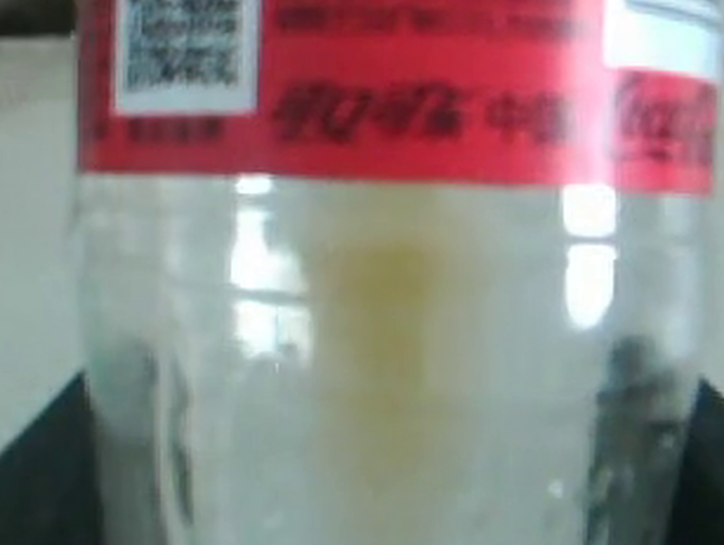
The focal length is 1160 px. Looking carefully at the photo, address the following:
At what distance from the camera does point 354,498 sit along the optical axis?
0.259 feet

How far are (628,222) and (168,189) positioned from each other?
0.106ft

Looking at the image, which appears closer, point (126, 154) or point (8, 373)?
point (126, 154)

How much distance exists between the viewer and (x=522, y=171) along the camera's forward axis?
7.7 cm

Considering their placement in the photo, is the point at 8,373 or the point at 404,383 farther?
the point at 8,373

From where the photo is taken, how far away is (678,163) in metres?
0.084

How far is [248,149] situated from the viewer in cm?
7.8

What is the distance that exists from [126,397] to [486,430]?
0.027 meters

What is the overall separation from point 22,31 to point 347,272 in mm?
217

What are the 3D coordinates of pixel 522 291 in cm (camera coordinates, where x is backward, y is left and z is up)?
(-7.9, -1.1, -0.1)

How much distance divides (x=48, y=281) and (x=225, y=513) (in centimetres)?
21.8

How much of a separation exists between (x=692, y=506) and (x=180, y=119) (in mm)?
48

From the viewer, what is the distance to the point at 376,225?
0.252 ft

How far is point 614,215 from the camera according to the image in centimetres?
8.1

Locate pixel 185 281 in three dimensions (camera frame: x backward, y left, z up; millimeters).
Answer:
(-82, 12, -1)

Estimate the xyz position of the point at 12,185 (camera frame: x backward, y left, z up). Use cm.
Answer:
(-29.0, 8.6, 2.2)

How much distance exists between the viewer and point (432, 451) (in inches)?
3.10

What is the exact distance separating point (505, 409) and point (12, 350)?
0.753 feet

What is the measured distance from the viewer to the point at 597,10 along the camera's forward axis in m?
0.077

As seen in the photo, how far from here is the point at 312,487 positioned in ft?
0.260
